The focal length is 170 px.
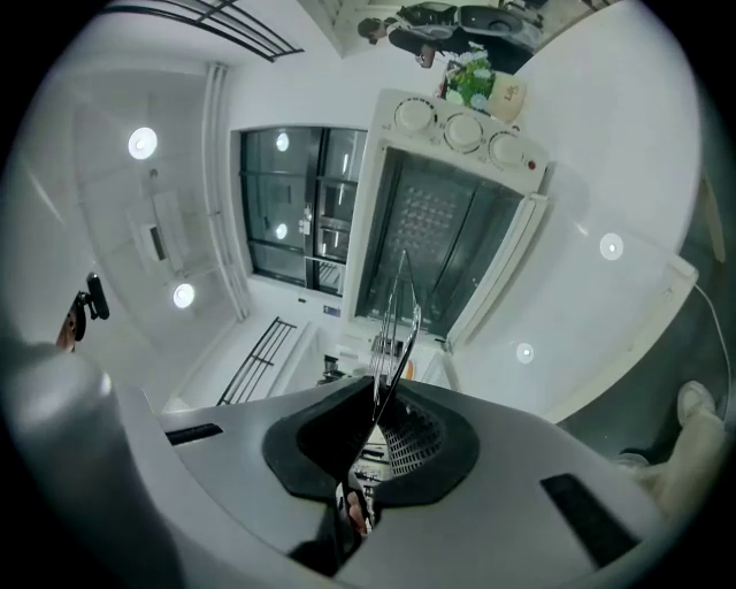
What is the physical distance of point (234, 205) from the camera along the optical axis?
294.4 centimetres

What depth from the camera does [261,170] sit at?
2.75m

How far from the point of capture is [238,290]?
4.03 metres

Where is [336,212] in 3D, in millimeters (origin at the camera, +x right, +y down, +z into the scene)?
(-762, -1519, 3033)

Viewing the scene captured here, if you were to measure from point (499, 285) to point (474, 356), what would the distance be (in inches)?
5.59

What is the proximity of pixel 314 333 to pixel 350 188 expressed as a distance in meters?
3.57

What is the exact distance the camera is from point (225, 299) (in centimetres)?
430.2

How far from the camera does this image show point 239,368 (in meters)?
3.30

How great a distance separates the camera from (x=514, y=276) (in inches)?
9.58

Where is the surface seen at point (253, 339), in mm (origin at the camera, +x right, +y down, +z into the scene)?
(-3319, 1249, 4019)

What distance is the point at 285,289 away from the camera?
404.7 cm

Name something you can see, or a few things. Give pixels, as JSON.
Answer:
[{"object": "wire rack", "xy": [396, 318]}]

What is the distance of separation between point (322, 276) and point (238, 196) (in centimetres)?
274.2

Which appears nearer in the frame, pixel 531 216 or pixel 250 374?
pixel 531 216

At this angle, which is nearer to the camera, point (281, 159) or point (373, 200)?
point (373, 200)

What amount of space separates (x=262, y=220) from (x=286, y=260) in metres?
1.12

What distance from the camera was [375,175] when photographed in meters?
0.20
